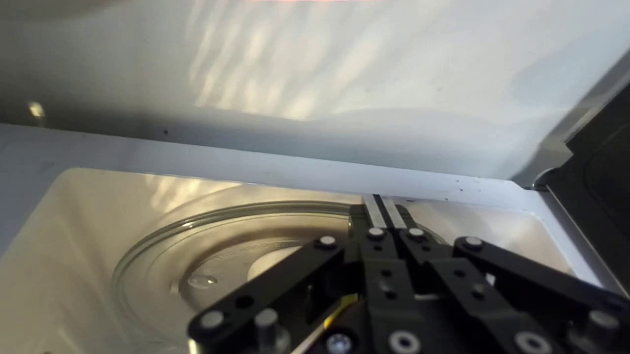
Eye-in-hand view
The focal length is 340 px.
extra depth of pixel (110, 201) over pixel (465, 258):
7.6 centimeters.
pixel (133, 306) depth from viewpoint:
26.1 centimeters.
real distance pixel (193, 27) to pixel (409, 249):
14.5 centimeters.
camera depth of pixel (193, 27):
16.8 centimeters.
